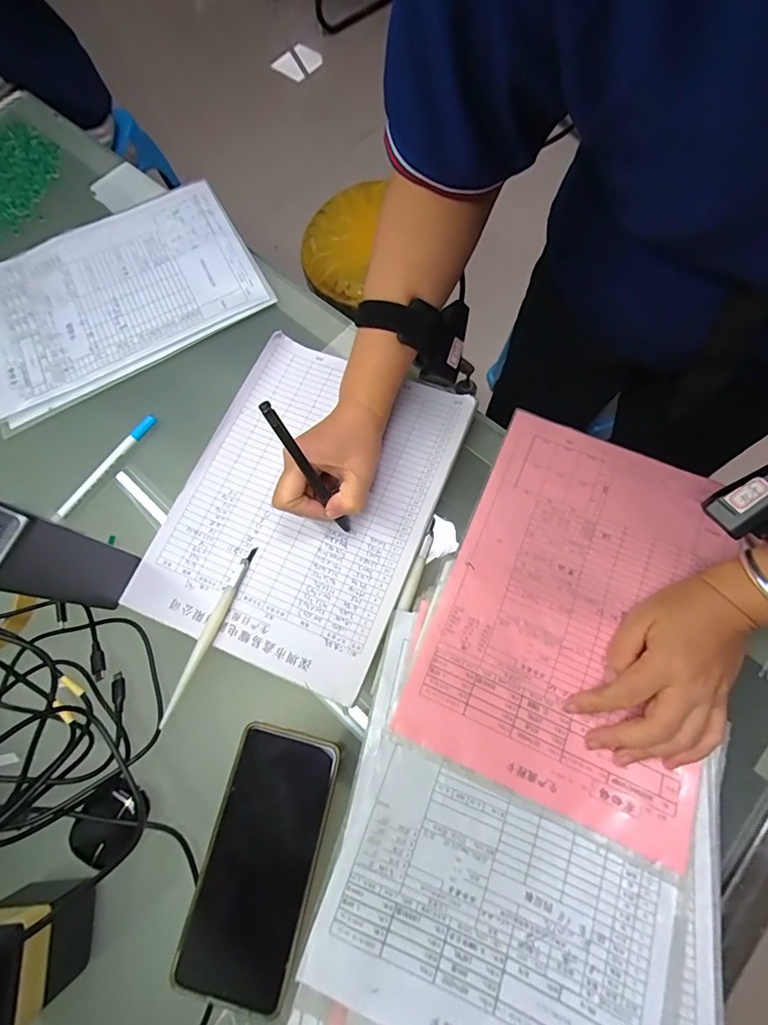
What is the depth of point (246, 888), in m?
0.314
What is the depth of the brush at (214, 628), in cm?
37.4
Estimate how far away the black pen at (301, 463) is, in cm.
34.7
